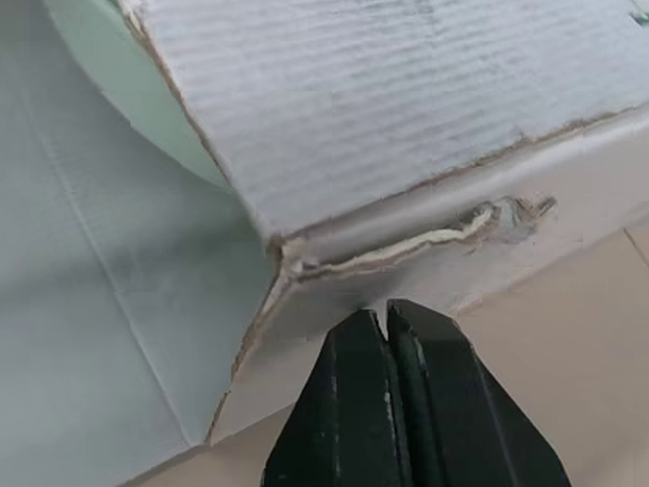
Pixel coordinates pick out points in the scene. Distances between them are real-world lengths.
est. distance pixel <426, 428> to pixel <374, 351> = 0.016 m
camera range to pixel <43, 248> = 0.143 m
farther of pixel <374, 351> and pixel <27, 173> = pixel <27, 173>
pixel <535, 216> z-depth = 0.110 m
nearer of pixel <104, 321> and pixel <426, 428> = pixel <426, 428>
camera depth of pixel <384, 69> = 0.085 m
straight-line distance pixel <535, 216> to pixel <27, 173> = 0.118 m
